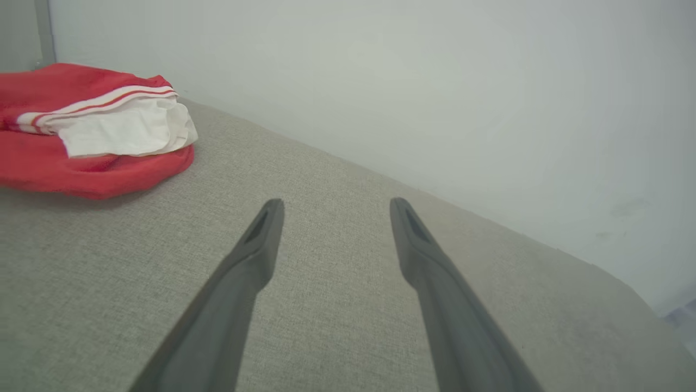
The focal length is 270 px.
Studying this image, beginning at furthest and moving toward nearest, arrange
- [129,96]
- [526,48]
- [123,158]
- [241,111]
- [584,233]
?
[584,233] > [241,111] > [526,48] > [129,96] > [123,158]

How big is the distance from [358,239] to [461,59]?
1.419ft

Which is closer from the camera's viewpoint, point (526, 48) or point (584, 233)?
point (526, 48)

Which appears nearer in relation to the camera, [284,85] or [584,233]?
[284,85]

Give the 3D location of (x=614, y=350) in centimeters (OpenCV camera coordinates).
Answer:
(35.3, 21.2, 32.4)

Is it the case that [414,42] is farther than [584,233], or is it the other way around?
[584,233]

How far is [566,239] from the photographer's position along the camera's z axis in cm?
71.3

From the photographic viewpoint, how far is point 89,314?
165mm

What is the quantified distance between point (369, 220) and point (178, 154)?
9.06 inches

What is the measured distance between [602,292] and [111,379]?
66.0cm

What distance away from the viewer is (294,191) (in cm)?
33.2

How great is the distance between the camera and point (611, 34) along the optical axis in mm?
461

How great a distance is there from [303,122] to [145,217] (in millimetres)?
437

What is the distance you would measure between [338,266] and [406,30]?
464 millimetres

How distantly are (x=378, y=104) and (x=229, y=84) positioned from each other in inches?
13.32

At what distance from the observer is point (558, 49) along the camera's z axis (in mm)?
486

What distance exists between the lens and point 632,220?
657 mm

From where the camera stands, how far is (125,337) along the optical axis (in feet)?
0.536

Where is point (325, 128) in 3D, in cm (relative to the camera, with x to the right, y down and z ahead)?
(-4.7, -14.2, 62.2)

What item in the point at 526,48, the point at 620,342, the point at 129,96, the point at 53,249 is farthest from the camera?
the point at 526,48

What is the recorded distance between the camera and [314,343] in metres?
0.201

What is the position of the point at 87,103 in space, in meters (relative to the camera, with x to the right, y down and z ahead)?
(-0.253, -0.084, 0.249)

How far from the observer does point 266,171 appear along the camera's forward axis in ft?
1.139
